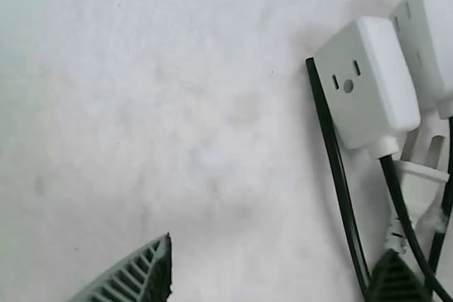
How far back from the lens is the plug at (361, 65)? I need it in inches. Round it. Digits only. 5
The plug at (361, 65): how long? I need it in inches. Round it. Digits only. 2
